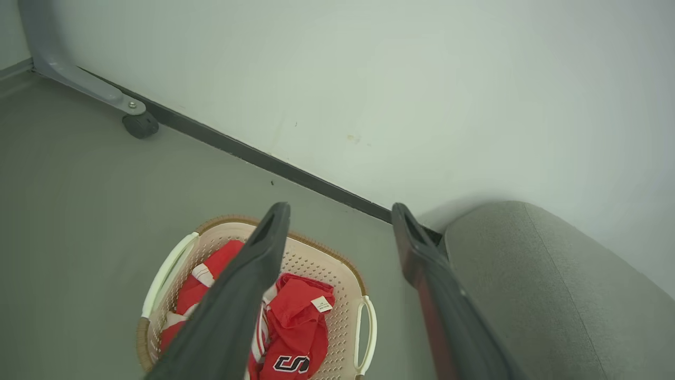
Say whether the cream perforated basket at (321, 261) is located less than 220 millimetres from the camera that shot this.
no
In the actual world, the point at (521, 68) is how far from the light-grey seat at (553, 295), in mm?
428 millimetres
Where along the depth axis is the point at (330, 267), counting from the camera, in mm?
476 millimetres
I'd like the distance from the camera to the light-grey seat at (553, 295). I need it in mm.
462 millimetres
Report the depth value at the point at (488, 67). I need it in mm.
465 millimetres
